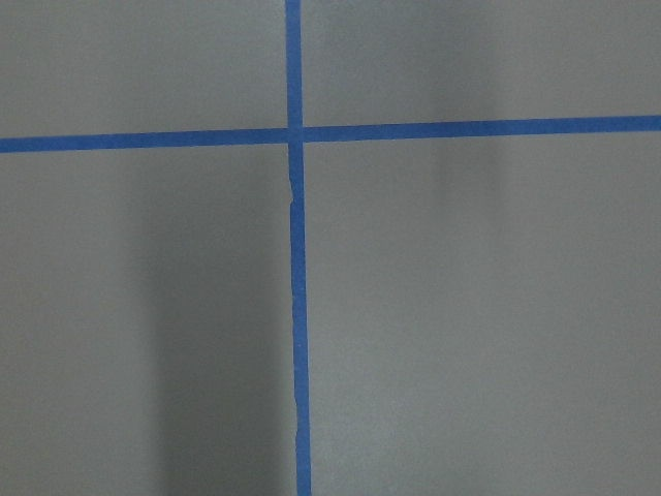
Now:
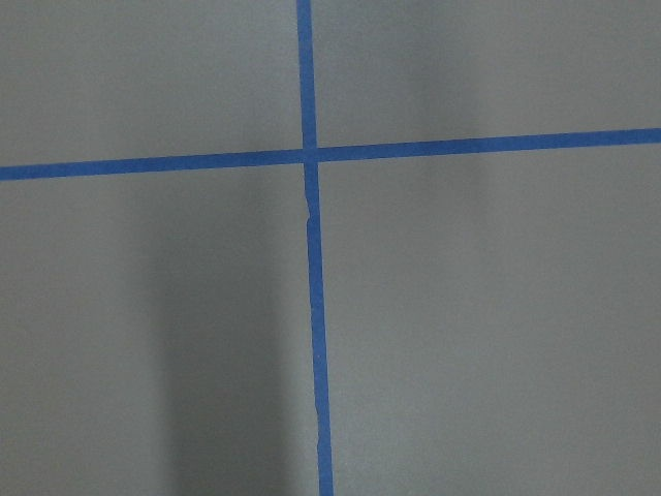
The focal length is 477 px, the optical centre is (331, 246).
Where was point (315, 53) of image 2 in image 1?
[303, 26]
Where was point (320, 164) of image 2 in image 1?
[306, 145]
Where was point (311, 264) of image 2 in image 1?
[294, 249]
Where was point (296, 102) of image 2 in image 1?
[282, 78]
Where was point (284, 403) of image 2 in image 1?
[262, 393]
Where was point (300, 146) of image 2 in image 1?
[284, 125]
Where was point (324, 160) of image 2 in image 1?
[310, 140]
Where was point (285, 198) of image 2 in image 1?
[268, 180]
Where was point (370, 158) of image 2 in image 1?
[358, 139]
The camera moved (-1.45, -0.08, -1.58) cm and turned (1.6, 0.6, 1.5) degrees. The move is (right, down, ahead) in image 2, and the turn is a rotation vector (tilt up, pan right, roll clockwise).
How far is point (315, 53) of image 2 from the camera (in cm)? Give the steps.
Same point in image 1: (303, 26)
Lens distortion: small
Corrected for the turn = (303, 26) rotated by (-1.6, -0.6, -1.5) degrees = (293, 43)
Disparity in x = 293 - 315 = -22 px
Pixels from centre = 293 - 331 = -38 px
Depth = (focal length · move right - pixels from centre · move ahead) / disparity = (477 · (-1.45) - (-38) · (-1.58)) / (-22) = (-691.65 - 60.04) / (-22) = -751.69 / (-22) = 34.2 cm
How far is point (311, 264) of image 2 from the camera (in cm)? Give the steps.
Same point in image 1: (294, 249)
Lens distortion: small
Corrected for the turn = (294, 249) rotated by (-1.6, -0.6, -1.5) degrees = (289, 263)
Disparity in x = 289 - 311 = -22 px
Pixels from centre = 289 - 331 = -42 px
Depth = (focal length · move right - pixels from centre · move ahead) / disparity = (477 · (-1.45) - (-42) · (-1.58)) / (-22) = (-691.65 - 66.36) / (-22) = -758.01 / (-22) = 34.5 cm
